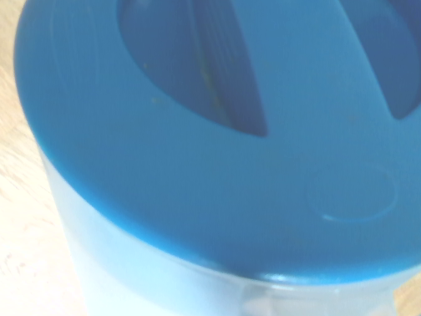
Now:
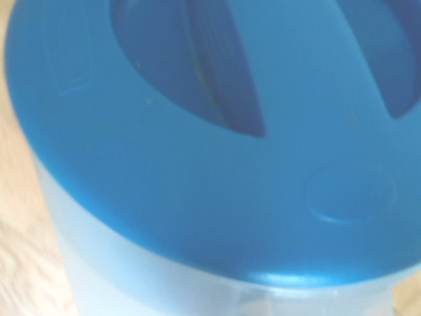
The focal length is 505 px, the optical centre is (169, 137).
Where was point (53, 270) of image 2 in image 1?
[13, 192]
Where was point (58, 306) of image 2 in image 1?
[16, 226]
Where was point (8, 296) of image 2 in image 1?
out of view
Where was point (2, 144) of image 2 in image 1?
out of view
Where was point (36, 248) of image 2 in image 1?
out of view
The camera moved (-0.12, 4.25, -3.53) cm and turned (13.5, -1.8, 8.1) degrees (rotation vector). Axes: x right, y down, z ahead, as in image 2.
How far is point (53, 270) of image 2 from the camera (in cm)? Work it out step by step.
Same point in image 1: (13, 192)
Lens distortion: small
Without the rotation = (13, 192) rotated by (-13.5, 1.8, -8.1) degrees = (40, 339)
Parallax in y = 339 - 270 = 69 px
Pixels from centre = 339 - 137 = 202 px
Depth = (focal length * move down - pixels from centre * move ahead) / parallax = (505 * 4.25 - 202 * (-3.53)) / 69 = (2146.25 - (-713.06)) / 69 = 2859.31 / 69 = 41.4 cm
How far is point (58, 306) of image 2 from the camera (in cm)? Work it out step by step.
Same point in image 1: (16, 226)
Lens distortion: small
Without the rotation = (16, 226) rotated by (-13.5, 1.8, -8.1) degrees = (46, 377)
Parallax in y = 377 - 306 = 71 px
Pixels from centre = 377 - 137 = 240 px
Depth = (focal length * move down - pixels from centre * move ahead) / parallax = (505 * 4.25 - 240 * (-3.53)) / 71 = (2146.25 - (-847.2)) / 71 = 2993.45 / 71 = 42.2 cm
